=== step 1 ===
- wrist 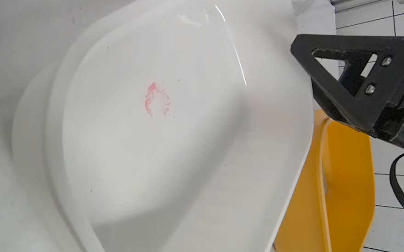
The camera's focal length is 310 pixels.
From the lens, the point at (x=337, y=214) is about 495 millimeters away.
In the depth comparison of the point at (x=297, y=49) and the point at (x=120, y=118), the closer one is the point at (x=120, y=118).
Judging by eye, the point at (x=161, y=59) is 219 millimeters from the camera.
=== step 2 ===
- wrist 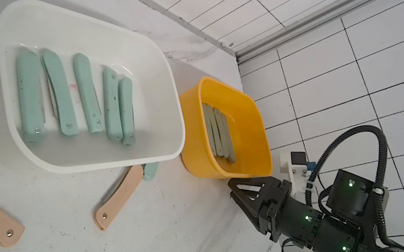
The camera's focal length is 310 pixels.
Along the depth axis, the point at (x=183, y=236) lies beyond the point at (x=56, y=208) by 161 millimeters.
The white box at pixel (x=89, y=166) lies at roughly 283 millimeters from the camera.
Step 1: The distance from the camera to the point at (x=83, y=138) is 168 millimeters.
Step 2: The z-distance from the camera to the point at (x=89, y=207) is 344 millimeters.
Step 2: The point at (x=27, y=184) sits 289 millimeters from the camera.
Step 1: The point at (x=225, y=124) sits 281 millimeters from the camera.
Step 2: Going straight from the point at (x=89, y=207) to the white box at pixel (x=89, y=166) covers 83 millimeters.
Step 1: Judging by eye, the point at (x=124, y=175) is 192 millimeters from the camera.
